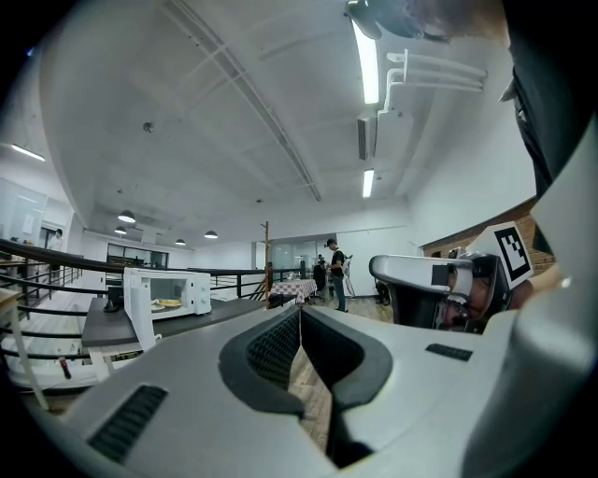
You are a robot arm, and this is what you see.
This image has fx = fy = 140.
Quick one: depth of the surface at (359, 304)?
Relative to the camera, the surface at (359, 304) sits at a depth of 137.0 inches.

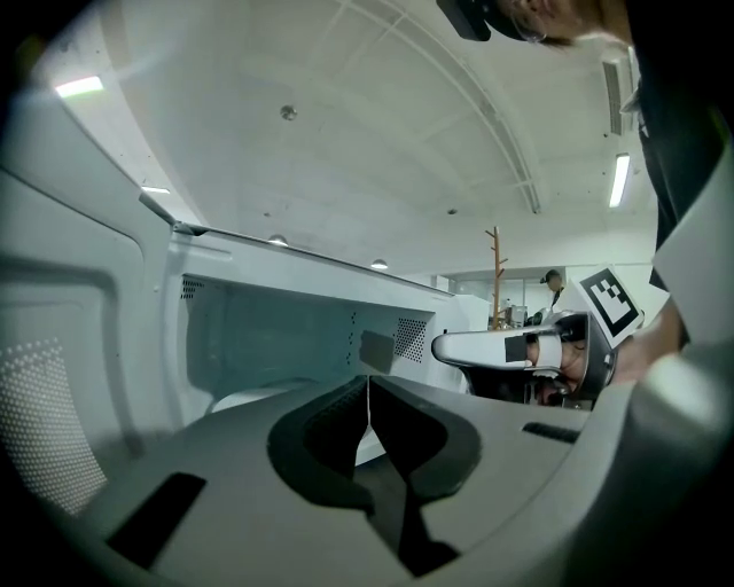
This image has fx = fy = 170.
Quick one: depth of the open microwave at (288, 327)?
Relative to the camera, the open microwave at (288, 327) sits at a depth of 13.8 inches.

